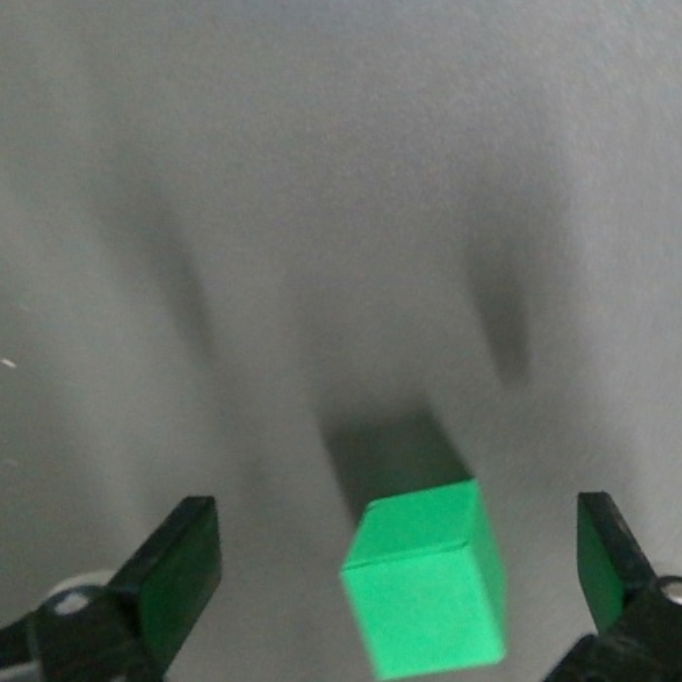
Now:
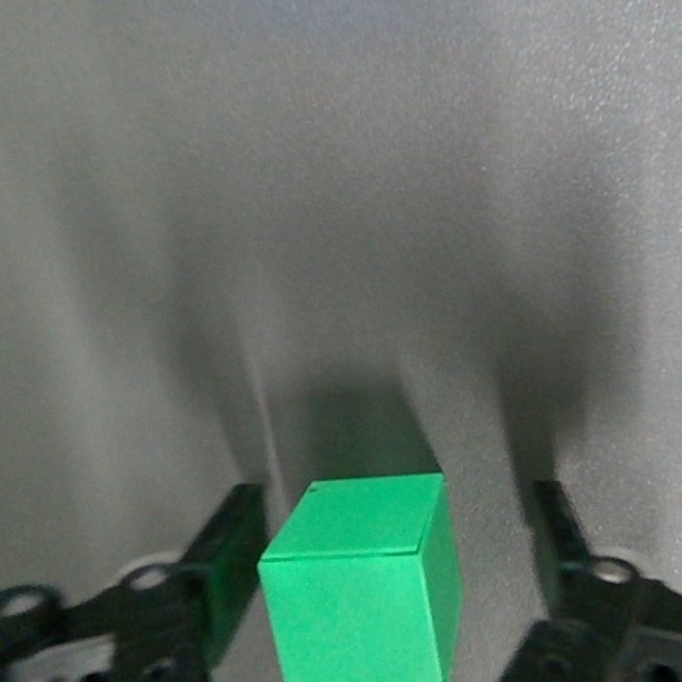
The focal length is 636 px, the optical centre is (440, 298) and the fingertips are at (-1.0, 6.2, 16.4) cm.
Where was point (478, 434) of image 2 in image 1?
[499, 442]
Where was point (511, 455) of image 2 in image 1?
[528, 457]
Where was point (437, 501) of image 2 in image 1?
[476, 502]
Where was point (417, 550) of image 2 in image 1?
[466, 544]
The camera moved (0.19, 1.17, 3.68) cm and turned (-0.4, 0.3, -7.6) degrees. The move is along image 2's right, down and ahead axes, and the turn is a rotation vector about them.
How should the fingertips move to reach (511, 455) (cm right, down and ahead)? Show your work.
Match in image 1: (528, 457)
Lens distortion: small
Without the rotation = (528, 457) rotated by (0.4, -0.3, 7.6) degrees = (503, 462)
Disparity in x = 503 − 511 = -8 px, too small to triangulate
Depth ≈ 15.4 cm
Right of the camera = (x − centre x) × depth ÷ focal length = (511 − 440) × 15.4 ÷ 636 = 1.7 cm
Down from the camera = (y − centre y) × depth ÷ focal length = (455 − 298) × 15.4 ÷ 636 = 3.8 cm
Offset = (right, down, depth) − fingertips = (1.7, 3.8, 15.4) − (-1.0, 6.2, 16.4) = (2.7, -2.4, -1.0) cm
Between the fingers? no
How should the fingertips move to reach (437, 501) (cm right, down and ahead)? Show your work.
Match in image 1: (476, 502)
Lens distortion: small
Without the rotation = (476, 502) rotated by (0.4, -0.3, 7.6) degrees = (446, 500)
Disparity in x = 446 − 437 = 9 px, too small to triangulate
Depth ≈ 14.4 cm
Right of the camera = (x − centre x) × depth ÷ focal length = (437 − 440) × 14.4 ÷ 636 = -0.1 cm
Down from the camera = (y − centre y) × depth ÷ focal length = (501 − 298) × 14.4 ÷ 636 = 4.6 cm
Offset = (right, down, depth) − fingertips = (-0.1, 4.6, 14.4) − (-1.0, 6.2, 16.4) = (0.9, -1.6, -2.0) cm
Between the fingers? maybe
